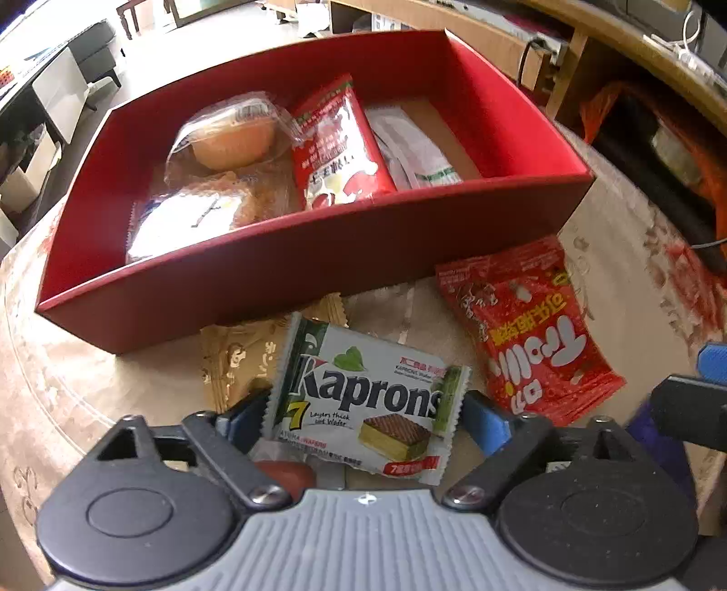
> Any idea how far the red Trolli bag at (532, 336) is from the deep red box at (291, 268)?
Roughly 11.5 centimeters.
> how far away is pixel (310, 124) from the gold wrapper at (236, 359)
Roughly 15.4 centimeters.
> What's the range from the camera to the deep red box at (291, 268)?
Roughly 13.9 centimeters.
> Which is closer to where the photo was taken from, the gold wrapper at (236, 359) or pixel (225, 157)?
The gold wrapper at (236, 359).
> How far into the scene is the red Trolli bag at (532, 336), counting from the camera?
Roughly 14.9 centimeters.
